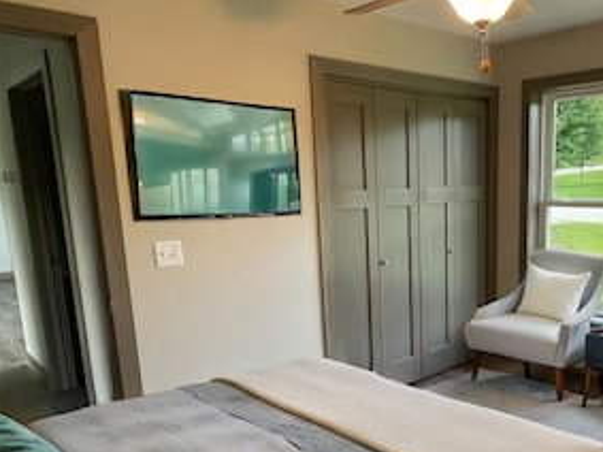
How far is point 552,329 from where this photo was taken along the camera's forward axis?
11.4 ft

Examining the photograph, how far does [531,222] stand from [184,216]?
2612 millimetres

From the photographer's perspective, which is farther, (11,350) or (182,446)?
(11,350)

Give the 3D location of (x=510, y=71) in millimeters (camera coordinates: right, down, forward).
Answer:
(1634, -1196, 4336)

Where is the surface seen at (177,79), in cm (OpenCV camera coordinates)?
(-55, -69, 311)

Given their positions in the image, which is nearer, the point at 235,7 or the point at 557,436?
the point at 557,436

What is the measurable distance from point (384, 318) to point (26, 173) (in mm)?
2446

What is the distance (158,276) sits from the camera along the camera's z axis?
3069 mm

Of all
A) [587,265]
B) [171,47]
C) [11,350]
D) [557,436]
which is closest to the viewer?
[557,436]

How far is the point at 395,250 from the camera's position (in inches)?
156

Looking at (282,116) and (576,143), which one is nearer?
(282,116)

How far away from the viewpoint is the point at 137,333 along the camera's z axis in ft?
9.86

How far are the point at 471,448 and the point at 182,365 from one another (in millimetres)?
1775

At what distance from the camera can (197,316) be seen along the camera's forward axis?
3182 mm

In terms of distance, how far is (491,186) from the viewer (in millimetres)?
4433

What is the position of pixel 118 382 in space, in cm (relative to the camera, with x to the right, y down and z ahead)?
(-85, 78, 301)

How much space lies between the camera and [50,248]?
4201mm

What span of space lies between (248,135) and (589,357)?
2466mm

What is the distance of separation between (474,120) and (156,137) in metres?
2.43

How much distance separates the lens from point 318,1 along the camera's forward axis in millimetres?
3535

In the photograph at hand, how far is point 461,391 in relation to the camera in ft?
12.4

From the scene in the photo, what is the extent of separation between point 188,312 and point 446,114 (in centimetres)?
231

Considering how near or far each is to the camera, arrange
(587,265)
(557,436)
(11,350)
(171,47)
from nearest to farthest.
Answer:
(557,436) < (171,47) < (587,265) < (11,350)
